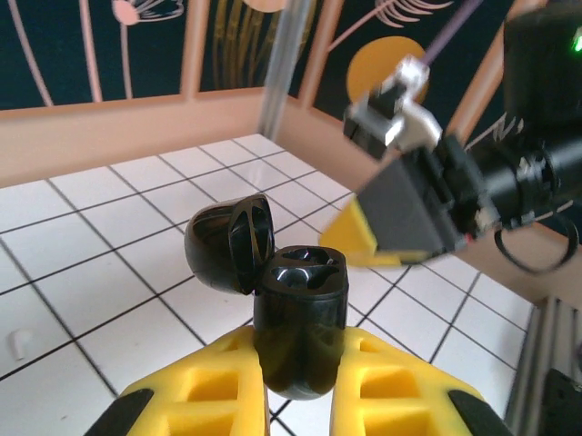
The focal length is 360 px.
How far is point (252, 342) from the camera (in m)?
0.080
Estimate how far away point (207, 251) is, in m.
0.077
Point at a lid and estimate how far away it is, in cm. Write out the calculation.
Pixel: (229, 241)
Edges: (221, 202), (241, 293)
Size in the image = sqrt((241 - 221)^2 + (293 - 202)^2) = 93 px
Physical size ≈ 2.1 cm
Depth = focal length * physical size / size in the image = 360 * 2.1 / 93 = 8.1 cm
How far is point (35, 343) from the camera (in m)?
0.359
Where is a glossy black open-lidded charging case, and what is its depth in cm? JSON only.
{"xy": [304, 331], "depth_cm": 7.3}
